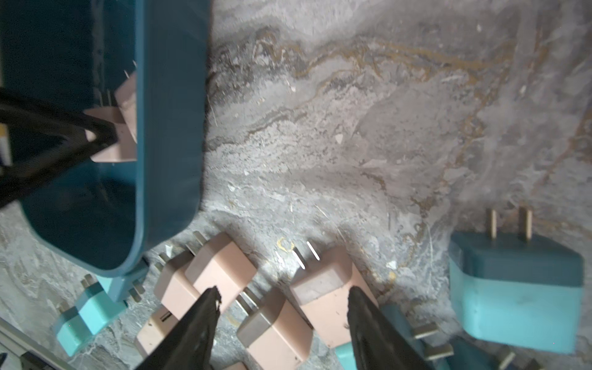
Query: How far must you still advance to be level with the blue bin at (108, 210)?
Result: I'd say 116mm.
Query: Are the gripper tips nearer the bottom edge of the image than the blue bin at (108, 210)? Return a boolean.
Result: True.
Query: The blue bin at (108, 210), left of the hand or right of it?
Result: The blue bin at (108, 210)? left.
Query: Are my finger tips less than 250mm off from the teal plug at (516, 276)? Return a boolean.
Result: true
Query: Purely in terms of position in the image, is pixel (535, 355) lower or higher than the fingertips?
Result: Pixel (535, 355) is lower in the image.
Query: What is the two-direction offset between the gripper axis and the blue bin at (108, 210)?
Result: It's 187mm left and 32mm down in the gripper's frame.
